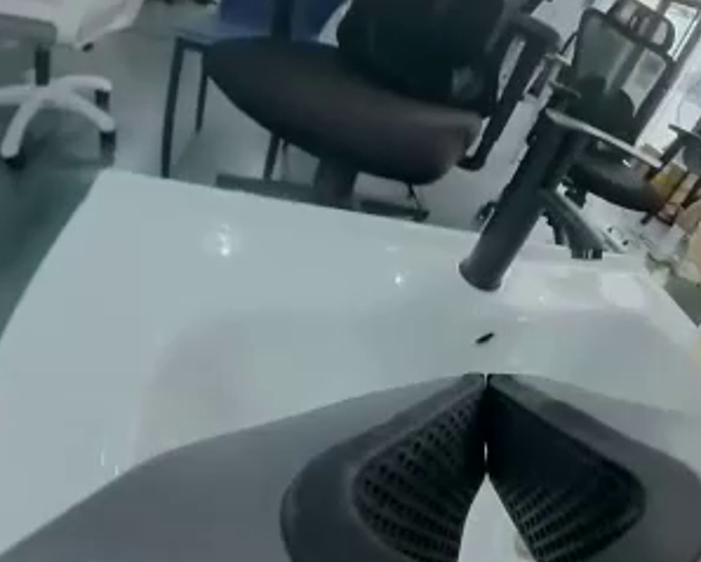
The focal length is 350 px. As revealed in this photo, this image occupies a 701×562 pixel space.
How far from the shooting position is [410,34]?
30.70 inches

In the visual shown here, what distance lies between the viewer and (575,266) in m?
0.402

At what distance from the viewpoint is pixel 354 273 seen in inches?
12.41

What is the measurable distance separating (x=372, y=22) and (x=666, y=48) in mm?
1315

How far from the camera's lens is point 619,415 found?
0.068 metres

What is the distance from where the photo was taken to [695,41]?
7.260ft

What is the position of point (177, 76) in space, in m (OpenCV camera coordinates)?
(-0.508, -0.517, 0.902)

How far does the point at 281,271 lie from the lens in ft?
0.978

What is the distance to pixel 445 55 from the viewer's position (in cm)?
77.7

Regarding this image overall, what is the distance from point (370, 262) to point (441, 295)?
0.070 meters

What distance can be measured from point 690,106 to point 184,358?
4829 mm

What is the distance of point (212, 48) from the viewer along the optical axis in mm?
613

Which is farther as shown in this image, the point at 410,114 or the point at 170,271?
the point at 410,114

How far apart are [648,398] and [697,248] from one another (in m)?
0.193

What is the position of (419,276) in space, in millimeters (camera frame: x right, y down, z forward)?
(63, -3, 331)

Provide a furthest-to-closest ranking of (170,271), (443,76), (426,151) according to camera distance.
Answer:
1. (443,76)
2. (426,151)
3. (170,271)

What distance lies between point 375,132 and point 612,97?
1284 millimetres

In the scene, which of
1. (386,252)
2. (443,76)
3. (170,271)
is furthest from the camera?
(443,76)

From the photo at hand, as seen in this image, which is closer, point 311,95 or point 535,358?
point 535,358

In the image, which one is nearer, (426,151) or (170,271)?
(170,271)

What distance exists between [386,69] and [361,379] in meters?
0.865

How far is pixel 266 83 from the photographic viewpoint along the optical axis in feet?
1.885

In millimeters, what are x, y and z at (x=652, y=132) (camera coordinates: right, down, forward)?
(3570, -1704, 2994)
